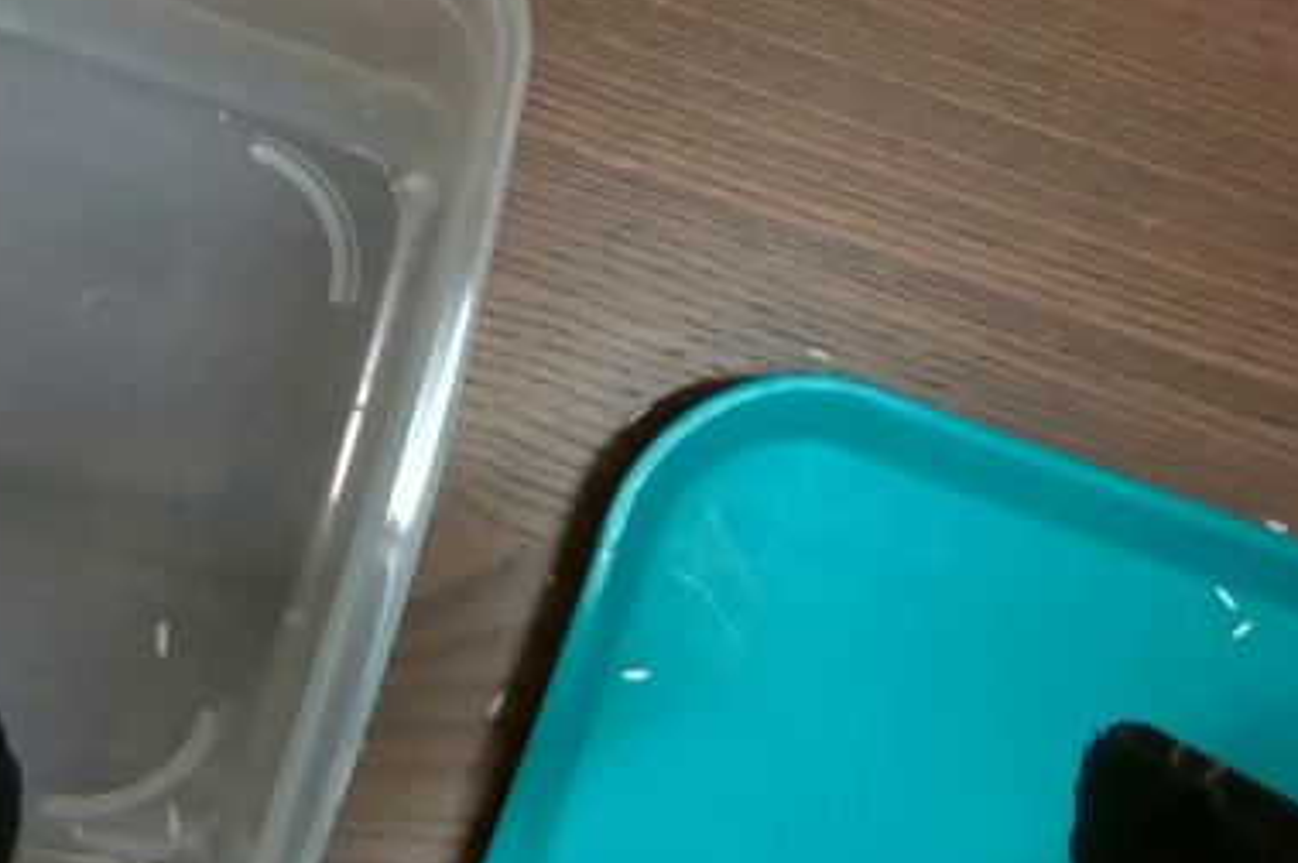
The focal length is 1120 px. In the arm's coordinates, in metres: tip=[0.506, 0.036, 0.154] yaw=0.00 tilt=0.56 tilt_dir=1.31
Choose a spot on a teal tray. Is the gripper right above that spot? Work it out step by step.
Teal tray: pixel (895, 597)
Where the gripper would land: (435, 582)
Gap right in the picture ≈ 0.108 m
Gap up in the picture ≈ -0.004 m
Picture right, in the arm's axes = (cos(yaw), sin(yaw)) = (cos(0.00), sin(0.00)) = (1.000, 0.000)
Picture up, in the arm's axes = (-sin(yaw), cos(yaw)) = (0.000, 1.000)
Move = gap right * picture right + gap up * picture up = 0.108 * (1.000, 0.000) + (-0.004) * (0.000, 1.000) = (0.108, -0.004) m
Target = tip + move = (0.506, 0.036) + (0.108, -0.004) = (0.614, 0.032) m
Distance to move = sqrt(0.108^2 + (-0.004)^2) = 0.108 m
Lined up (within 0.02 m)? 0.108 >= 0.02, so no
